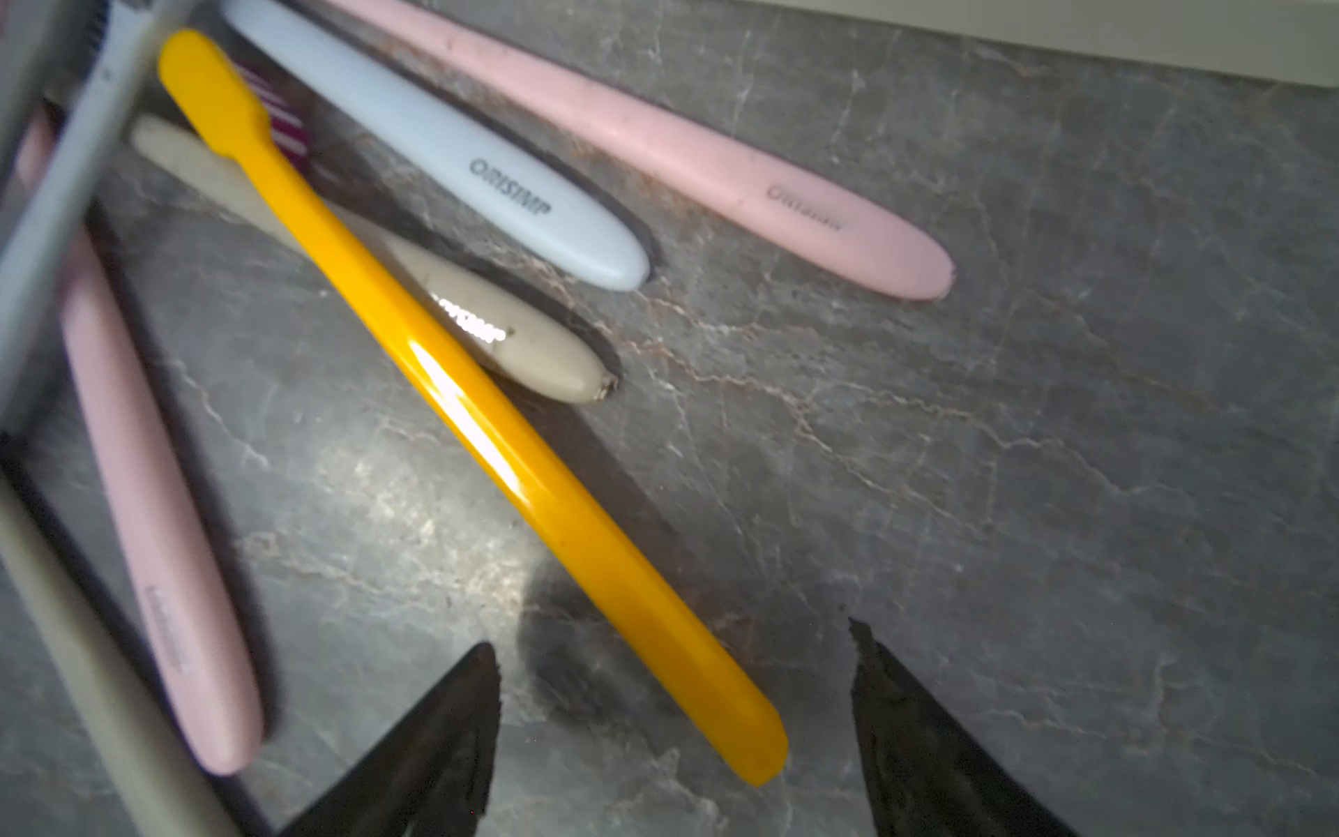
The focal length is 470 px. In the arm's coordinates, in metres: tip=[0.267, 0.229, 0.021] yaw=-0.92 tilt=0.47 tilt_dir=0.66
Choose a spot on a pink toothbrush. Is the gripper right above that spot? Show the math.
Pink toothbrush: pixel (653, 137)
Where the gripper would land: (675, 647)
Offset right in the picture ≈ -0.005 m
Offset up in the picture ≈ 0.104 m
Picture right, in the arm's axes = (cos(yaw), sin(yaw)) = (cos(-0.92), sin(-0.92)) = (0.606, -0.796)
Picture up, in the arm's axes = (-sin(yaw), cos(yaw)) = (0.796, 0.606)
Move = offset right × picture right + offset up × picture up = -0.005 × (0.606, -0.796) + 0.104 × (0.796, 0.606) = (0.080, 0.067) m
Target = tip + move = (0.267, 0.229) + (0.080, 0.067) = (0.347, 0.296) m
Distance to move = √(0.080² + 0.067²) = 0.104 m
Lined up (within 0.02 m)? 0.104 ≥ 0.02, so no
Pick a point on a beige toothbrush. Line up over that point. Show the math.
Beige toothbrush: pixel (506, 342)
Where the gripper would land: (675, 647)
Offset right in the picture ≈ -0.035 m
Offset up in the picture ≈ 0.063 m
Picture right, in the arm's axes = (cos(yaw), sin(yaw)) = (cos(-0.92), sin(-0.92)) = (0.606, -0.796)
Picture up, in the arm's axes = (-sin(yaw), cos(yaw)) = (0.796, 0.606)
Move = offset right × picture right + offset up × picture up = -0.035 × (0.606, -0.796) + 0.063 × (0.796, 0.606) = (0.029, 0.066) m
Target = tip + move = (0.267, 0.229) + (0.029, 0.066) = (0.296, 0.295) m
Distance to move = √(0.029² + 0.066²) = 0.072 m
Lined up before moving (within 0.02 m)? 0.072 ≥ 0.02, so no
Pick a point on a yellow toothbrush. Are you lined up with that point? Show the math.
Yellow toothbrush: pixel (463, 405)
Where the gripper would land: (675, 647)
Offset right in the picture ≈ -0.040 m
Offset up in the picture ≈ 0.051 m
Picture right, in the arm's axes = (cos(yaw), sin(yaw)) = (cos(-0.92), sin(-0.92)) = (0.606, -0.796)
Picture up, in the arm's axes = (-sin(yaw), cos(yaw)) = (0.796, 0.606)
Move = offset right × picture right + offset up × picture up = -0.040 × (0.606, -0.796) + 0.051 × (0.796, 0.606) = (0.016, 0.063) m
Target = tip + move = (0.267, 0.229) + (0.016, 0.063) = (0.283, 0.292) m
Distance to move = √(0.016² + 0.063²) = 0.065 m
Lined up (within 0.02 m)? 0.065 ≥ 0.02, so no
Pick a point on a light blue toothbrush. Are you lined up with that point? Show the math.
Light blue toothbrush: pixel (463, 165)
Where the gripper would land: (675, 647)
Offset right in the picture ≈ -0.045 m
Offset up in the picture ≈ 0.098 m
Picture right, in the arm's axes = (cos(yaw), sin(yaw)) = (cos(-0.92), sin(-0.92)) = (0.606, -0.796)
Picture up, in the arm's axes = (-sin(yaw), cos(yaw)) = (0.796, 0.606)
Move = offset right × picture right + offset up × picture up = -0.045 × (0.606, -0.796) + 0.098 × (0.796, 0.606) = (0.051, 0.095) m
Target = tip + move = (0.267, 0.229) + (0.051, 0.095) = (0.318, 0.324) m
Distance to move = √(0.051² + 0.095²) = 0.108 m
Lined up (within 0.02 m)? 0.108 ≥ 0.02, so no
